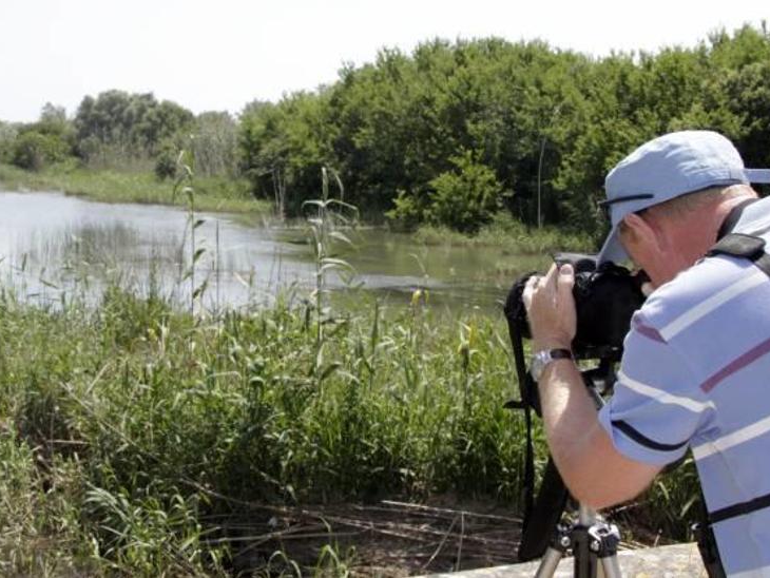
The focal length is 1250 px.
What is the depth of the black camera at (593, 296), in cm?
197.8
